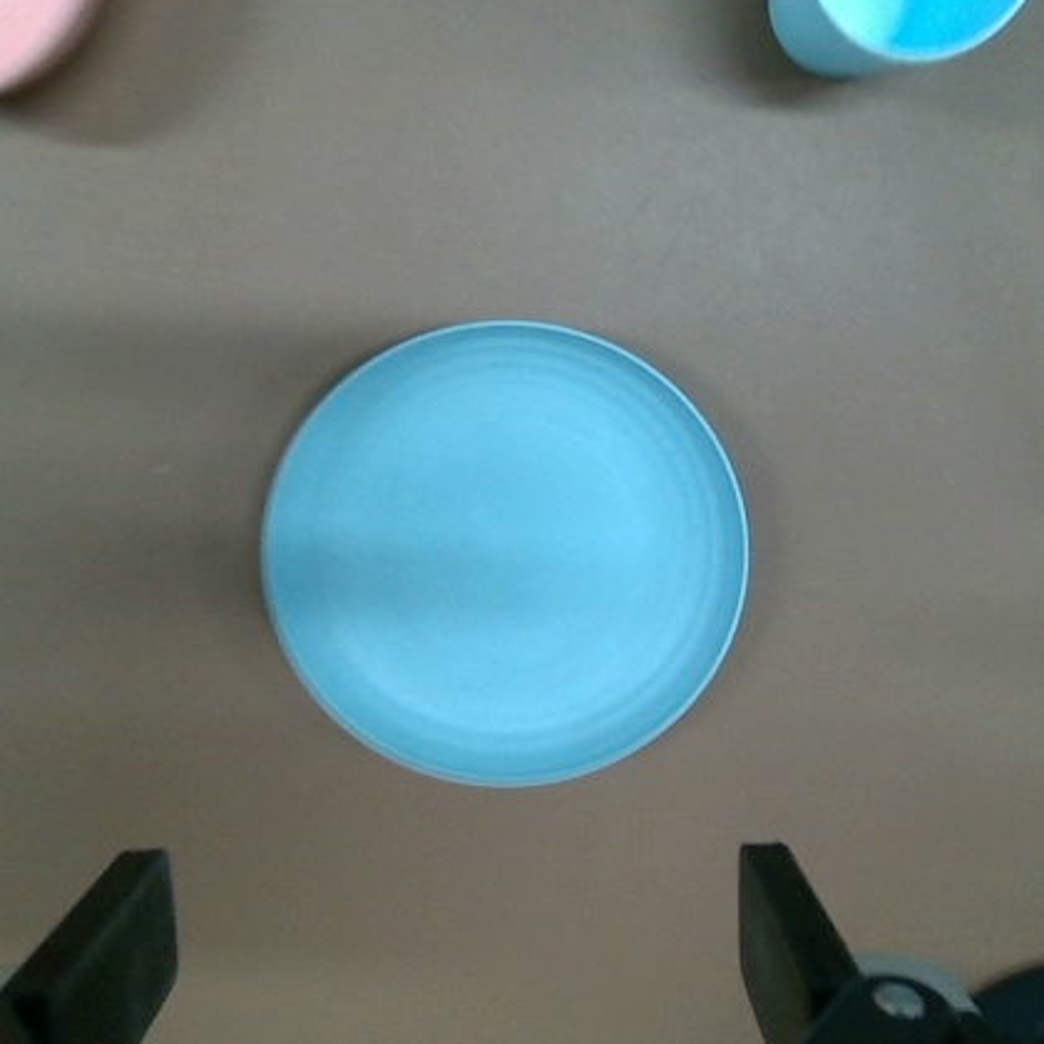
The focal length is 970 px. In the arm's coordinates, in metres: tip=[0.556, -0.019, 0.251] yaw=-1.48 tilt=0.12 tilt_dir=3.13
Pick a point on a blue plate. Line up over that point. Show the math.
Blue plate: at (508, 535)
Spot straight below the gripper: (498, 511)
Error right in the picture ≈ 0.004 m
Error up in the picture ≈ -0.010 m
Picture right, in the arm's axes = (cos(yaw), sin(yaw)) = (cos(-1.48), sin(-1.48)) = (0.091, -0.996)
Picture up, in the arm's axes = (-sin(yaw), cos(yaw)) = (0.996, 0.091)
Move = error right * picture right + error up * picture up = 0.004 * (0.091, -0.996) + (-0.010) * (0.996, 0.091) = (-0.010, -0.005) m
Target = tip + move = (0.556, -0.019) + (-0.010, -0.005) = (0.546, -0.024) m
Distance to move = sqrt((-0.010)^2 + (-0.005)^2) = 0.011 m
Lined up before the move (within 0.02 m)? 0.011 < 0.02, so yes
